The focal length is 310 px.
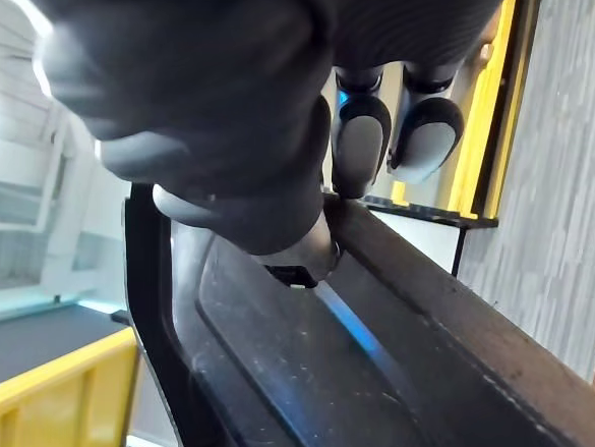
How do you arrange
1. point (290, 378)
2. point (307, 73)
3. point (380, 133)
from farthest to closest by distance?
point (290, 378)
point (380, 133)
point (307, 73)

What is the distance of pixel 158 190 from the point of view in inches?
3.45

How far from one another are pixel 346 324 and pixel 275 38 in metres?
0.108

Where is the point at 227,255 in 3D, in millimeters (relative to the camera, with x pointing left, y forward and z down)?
(41, 179, 18)

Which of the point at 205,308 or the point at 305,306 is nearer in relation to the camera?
the point at 305,306

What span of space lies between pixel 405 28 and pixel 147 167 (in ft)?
0.221

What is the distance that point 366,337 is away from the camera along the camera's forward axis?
0.402 ft

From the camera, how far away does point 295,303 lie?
0.477 feet

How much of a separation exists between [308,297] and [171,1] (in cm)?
11.8

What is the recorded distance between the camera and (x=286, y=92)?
0.062m

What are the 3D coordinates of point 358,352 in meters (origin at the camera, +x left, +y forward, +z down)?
(-0.025, 0.125, 0.053)

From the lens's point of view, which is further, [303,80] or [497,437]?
[497,437]

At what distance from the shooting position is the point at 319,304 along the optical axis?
137 millimetres

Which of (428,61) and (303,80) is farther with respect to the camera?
(428,61)

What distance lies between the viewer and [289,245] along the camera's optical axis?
0.103 metres

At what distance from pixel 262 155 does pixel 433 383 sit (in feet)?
0.320

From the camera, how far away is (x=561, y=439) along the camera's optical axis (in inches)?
3.36

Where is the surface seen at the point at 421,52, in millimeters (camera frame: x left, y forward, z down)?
(-32, 80, -44)

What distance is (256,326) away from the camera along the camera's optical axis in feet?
0.532

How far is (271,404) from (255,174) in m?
0.132

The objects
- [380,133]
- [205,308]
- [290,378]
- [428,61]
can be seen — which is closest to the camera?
[428,61]

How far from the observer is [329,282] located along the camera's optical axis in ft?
0.436

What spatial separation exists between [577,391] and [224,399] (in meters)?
0.161
